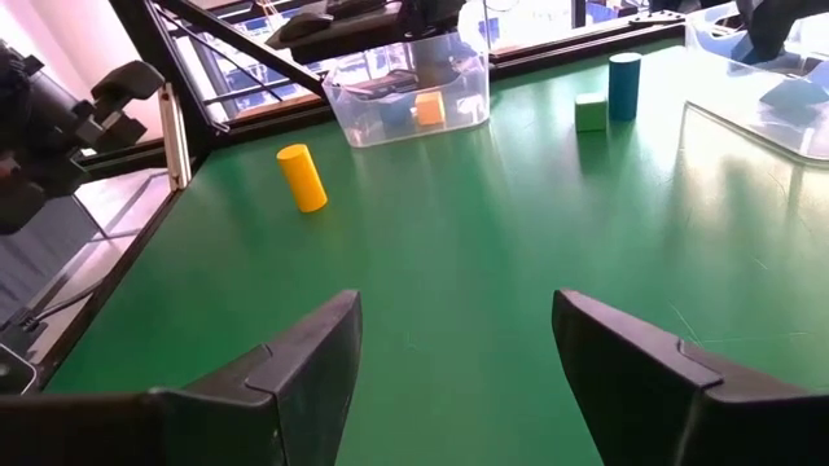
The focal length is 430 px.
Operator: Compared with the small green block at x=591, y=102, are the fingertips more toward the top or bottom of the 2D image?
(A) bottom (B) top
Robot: A
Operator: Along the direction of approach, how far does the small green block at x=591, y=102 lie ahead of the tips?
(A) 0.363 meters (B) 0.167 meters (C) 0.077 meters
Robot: A
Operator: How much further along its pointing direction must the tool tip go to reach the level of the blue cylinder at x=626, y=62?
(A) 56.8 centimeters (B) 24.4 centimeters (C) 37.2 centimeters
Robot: C
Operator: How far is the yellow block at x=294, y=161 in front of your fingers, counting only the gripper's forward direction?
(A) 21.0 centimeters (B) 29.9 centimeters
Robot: B
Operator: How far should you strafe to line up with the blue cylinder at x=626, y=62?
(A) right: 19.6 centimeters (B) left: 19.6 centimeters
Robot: A
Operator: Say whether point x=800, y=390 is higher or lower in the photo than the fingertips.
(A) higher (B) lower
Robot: B
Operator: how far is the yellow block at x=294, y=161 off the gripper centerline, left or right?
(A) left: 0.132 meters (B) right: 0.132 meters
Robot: A
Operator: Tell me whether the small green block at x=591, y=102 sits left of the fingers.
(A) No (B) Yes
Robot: A
